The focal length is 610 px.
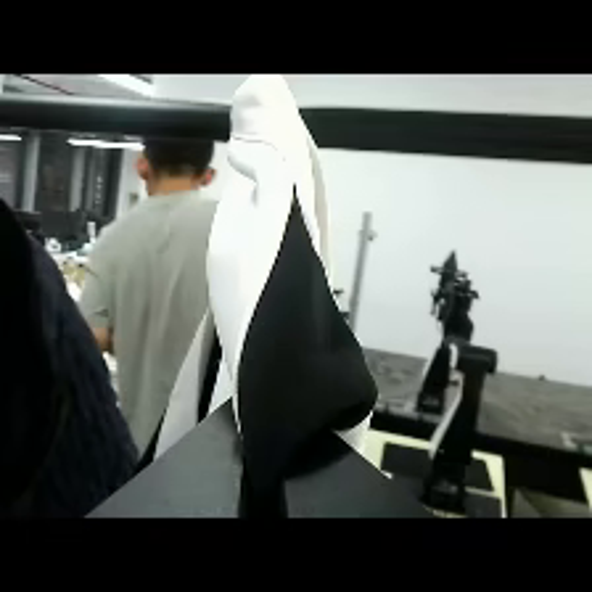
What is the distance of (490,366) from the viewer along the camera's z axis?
1857mm

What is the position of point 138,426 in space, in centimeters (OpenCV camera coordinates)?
(-27.2, 22.7, 139.5)

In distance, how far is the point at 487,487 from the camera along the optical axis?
1961 millimetres

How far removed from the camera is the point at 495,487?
1988mm

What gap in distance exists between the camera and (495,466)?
224.2cm

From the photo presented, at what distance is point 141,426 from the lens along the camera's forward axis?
1.392 m

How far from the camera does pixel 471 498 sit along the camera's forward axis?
0.476ft

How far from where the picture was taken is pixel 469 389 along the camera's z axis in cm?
188.4

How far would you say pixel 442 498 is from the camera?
5.83 inches

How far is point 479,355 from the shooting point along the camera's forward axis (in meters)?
1.868
